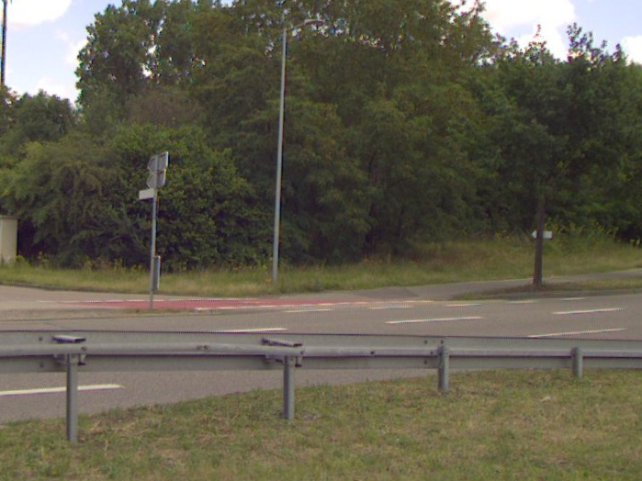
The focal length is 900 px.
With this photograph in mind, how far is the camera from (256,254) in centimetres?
3564

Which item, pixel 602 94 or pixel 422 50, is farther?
pixel 422 50

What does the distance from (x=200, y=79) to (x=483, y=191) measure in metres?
23.7

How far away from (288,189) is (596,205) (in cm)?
2275

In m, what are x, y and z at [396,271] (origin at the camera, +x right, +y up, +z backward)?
(2.59, -1.07, -33.61)

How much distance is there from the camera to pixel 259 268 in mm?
31526

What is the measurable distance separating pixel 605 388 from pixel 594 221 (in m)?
49.5

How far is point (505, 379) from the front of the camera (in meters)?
9.30

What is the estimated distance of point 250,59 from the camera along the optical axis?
3774 cm

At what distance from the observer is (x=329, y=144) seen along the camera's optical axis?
36.7 m

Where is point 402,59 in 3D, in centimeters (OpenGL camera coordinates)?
(336, 754, -4022)

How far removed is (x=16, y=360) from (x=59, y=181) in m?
28.5

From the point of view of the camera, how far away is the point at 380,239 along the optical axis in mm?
43792

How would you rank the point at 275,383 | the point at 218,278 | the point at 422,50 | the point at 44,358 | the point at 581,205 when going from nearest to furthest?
the point at 44,358 < the point at 275,383 < the point at 218,278 < the point at 422,50 < the point at 581,205

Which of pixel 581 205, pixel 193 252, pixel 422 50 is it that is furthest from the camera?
pixel 581 205

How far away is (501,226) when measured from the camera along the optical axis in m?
59.1

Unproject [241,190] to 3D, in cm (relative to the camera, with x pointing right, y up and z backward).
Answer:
(-335, 200, -3739)

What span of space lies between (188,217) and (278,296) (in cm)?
1066

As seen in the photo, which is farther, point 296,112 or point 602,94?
point 296,112

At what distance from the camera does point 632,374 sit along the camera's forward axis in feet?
33.2

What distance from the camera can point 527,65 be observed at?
1281 inches

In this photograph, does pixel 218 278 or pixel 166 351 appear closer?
pixel 166 351

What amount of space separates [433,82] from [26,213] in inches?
720
